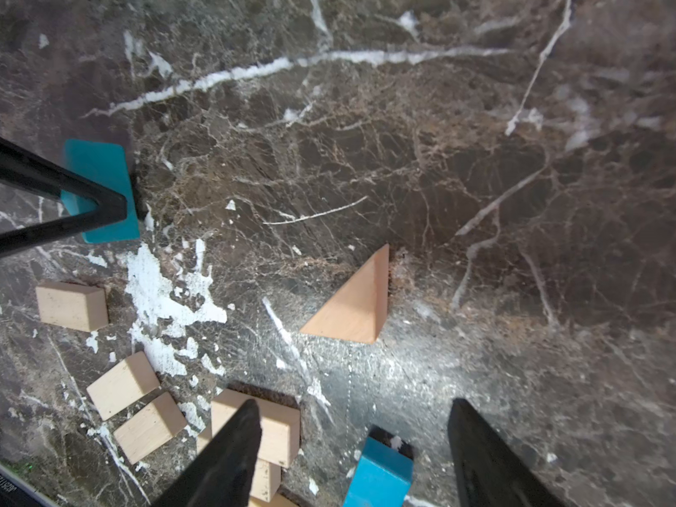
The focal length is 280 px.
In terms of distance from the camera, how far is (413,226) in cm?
14.5

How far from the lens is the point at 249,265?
18.5 centimetres

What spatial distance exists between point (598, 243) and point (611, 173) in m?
0.03

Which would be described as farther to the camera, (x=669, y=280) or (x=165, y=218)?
(x=165, y=218)

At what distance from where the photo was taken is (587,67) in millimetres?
111

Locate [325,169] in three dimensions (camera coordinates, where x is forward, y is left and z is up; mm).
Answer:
(158, 6, 43)

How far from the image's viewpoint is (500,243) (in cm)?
13.2

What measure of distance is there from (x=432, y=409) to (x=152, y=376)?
20.9 cm

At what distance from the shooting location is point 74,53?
211 millimetres

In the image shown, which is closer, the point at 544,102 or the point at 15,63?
the point at 544,102

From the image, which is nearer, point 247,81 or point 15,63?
point 247,81

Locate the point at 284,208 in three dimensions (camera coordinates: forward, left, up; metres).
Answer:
(0.171, 0.031, 0.025)

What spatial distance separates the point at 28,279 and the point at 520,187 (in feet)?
1.30

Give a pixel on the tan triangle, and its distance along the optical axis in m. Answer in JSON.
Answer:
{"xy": [357, 307], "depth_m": 0.130}

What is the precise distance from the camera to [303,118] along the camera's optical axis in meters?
0.16

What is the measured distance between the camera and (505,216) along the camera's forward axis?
13.0cm

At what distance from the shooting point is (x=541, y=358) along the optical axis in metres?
0.13

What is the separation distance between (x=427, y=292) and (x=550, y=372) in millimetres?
68
